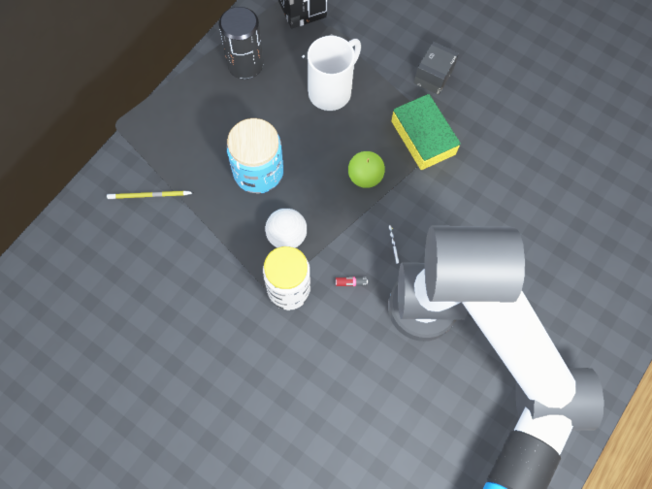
Relative to the camera, the pen at [147, 194] sits at a depth of 1125 millimetres.
The scene depth at the sponge at [425, 131] is 1138 millimetres.
Of the jar at [286, 277] and the can at [242, 42], the one in front from the camera's view is the jar.
